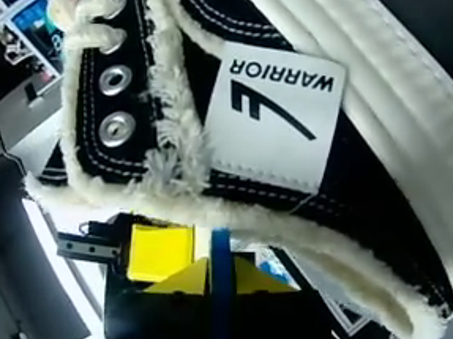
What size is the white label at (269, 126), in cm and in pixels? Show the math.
True size ≈ 3.5 cm
Opposite edges: (257, 179), (287, 52)
Size in the image = √((287 - 257)² + (179 - 52)²) = 130 px
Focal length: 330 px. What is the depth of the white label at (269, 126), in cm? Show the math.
Depth = focal length · true size / size in the image = 330 · 3.5 / 130 = 8.9 cm
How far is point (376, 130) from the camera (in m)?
0.080
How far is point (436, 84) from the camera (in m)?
0.078
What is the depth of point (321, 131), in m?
0.082
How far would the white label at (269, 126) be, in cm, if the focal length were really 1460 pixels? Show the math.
Depth = focal length · true size / size in the image = 1460 · 3.5 / 130 = 39.3 cm
